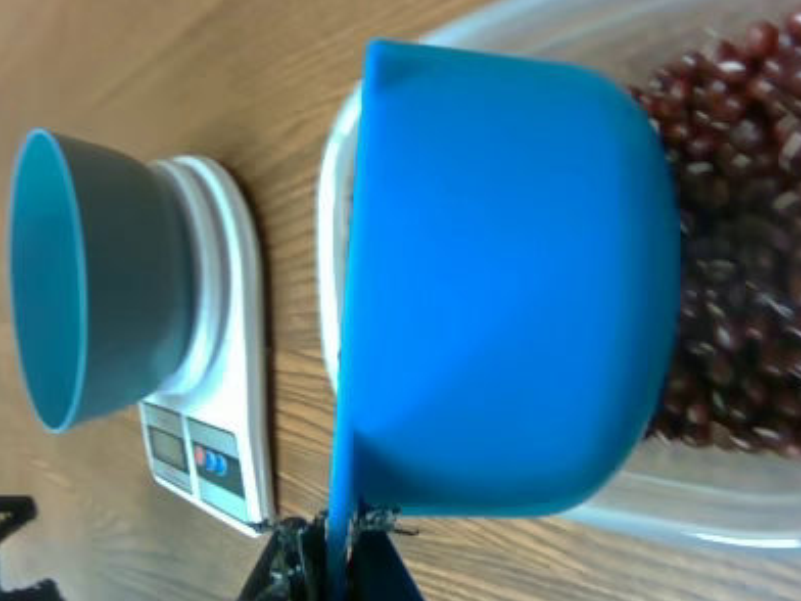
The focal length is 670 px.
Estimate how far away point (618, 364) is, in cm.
9.9
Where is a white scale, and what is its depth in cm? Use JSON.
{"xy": [205, 409], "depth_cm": 39.4}
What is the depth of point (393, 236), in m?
0.095
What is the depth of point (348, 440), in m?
0.093
